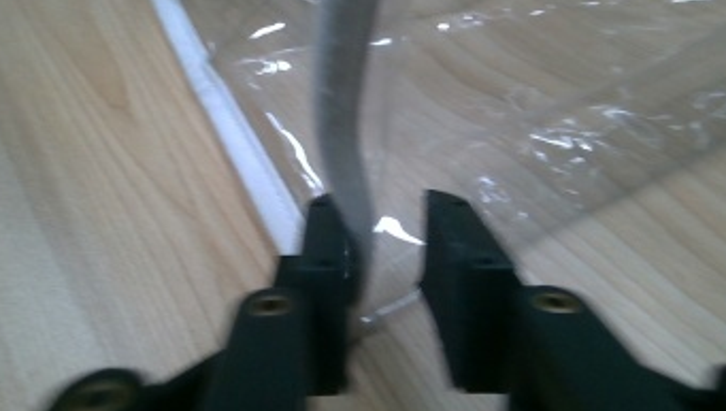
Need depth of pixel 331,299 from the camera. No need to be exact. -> approximately 0.07 m
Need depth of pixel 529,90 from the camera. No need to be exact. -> approximately 0.17 m
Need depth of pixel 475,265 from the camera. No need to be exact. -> approximately 0.07 m
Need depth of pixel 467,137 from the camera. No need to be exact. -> approximately 0.16 m
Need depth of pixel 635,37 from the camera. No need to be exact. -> approximately 0.19 m
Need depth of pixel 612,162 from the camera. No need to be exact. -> approximately 0.16 m
